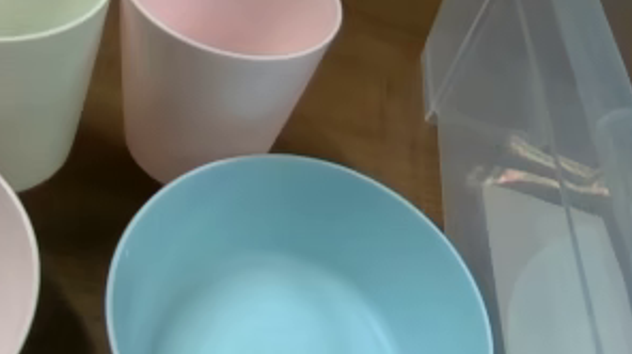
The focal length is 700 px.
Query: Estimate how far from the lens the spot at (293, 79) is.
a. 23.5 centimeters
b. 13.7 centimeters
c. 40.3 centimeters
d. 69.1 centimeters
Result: a
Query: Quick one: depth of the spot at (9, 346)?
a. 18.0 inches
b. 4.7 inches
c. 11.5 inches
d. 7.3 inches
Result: d
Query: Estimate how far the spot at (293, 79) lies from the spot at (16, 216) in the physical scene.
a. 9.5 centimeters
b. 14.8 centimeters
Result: a
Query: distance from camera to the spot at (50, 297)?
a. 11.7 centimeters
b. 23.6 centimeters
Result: b
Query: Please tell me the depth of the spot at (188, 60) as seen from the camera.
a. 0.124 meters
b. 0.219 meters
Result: b
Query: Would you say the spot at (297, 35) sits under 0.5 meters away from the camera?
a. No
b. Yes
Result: b
